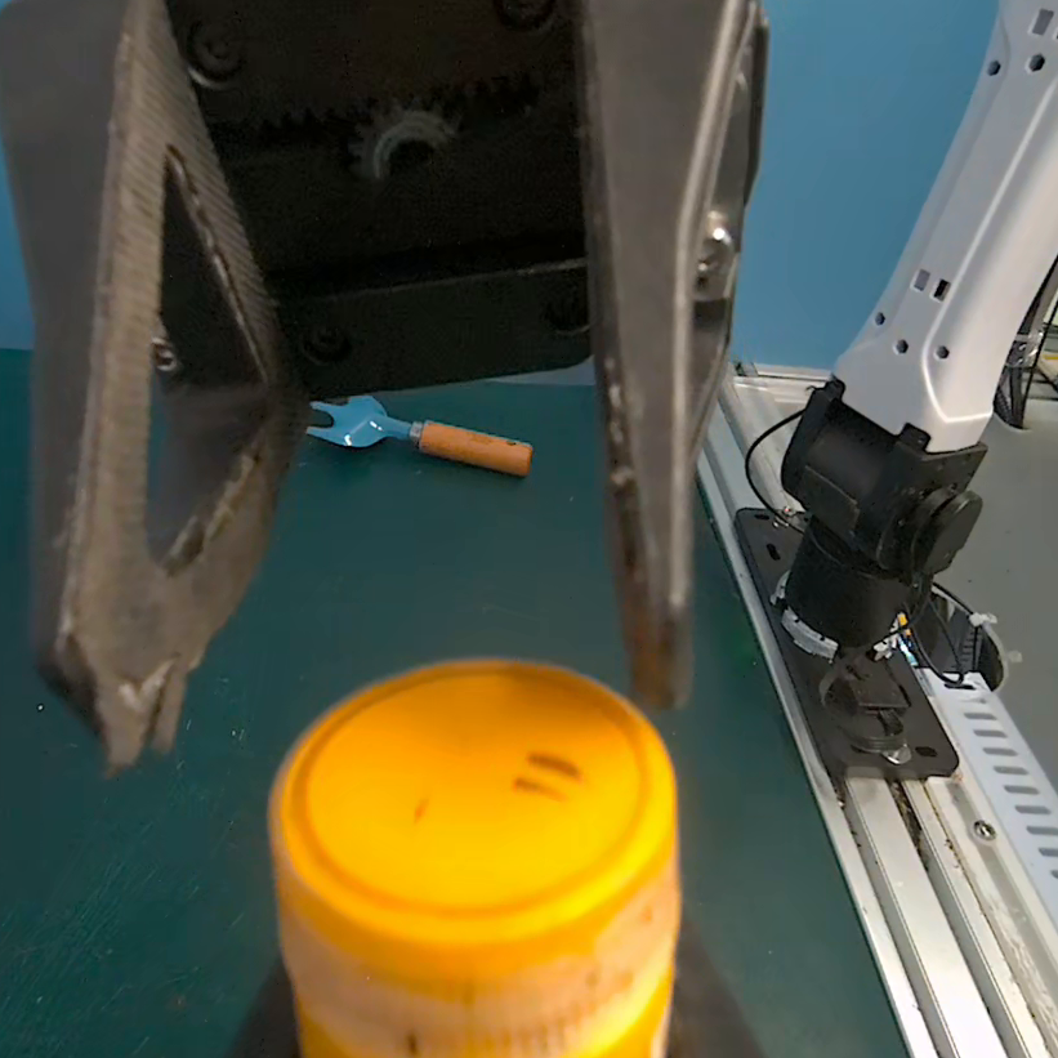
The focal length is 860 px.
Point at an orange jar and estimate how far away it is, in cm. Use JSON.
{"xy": [472, 893], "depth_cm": 5.9}
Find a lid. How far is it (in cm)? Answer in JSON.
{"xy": [465, 788], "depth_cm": 6.6}
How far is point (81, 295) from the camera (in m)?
0.091
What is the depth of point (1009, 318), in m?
0.395
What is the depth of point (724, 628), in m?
0.512
